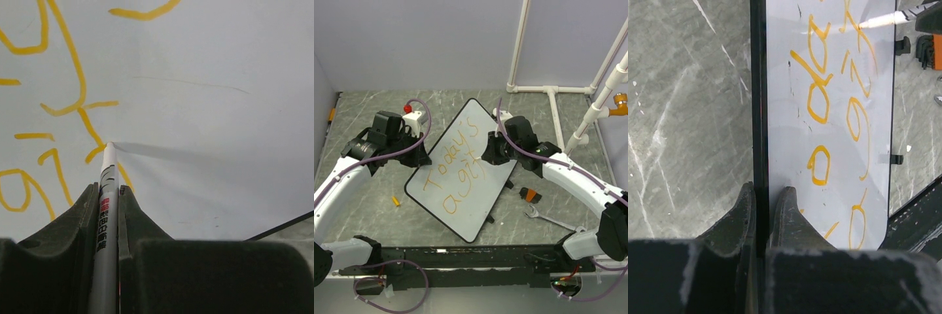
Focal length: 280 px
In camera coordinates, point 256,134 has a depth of 193 mm.
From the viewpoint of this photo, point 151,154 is 191 mm away.
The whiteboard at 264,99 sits 179 mm from the camera.
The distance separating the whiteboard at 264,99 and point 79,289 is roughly 153 mm.
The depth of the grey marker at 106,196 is 124 mm.
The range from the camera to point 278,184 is 221 mm.
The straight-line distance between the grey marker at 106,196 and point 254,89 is 110 mm.
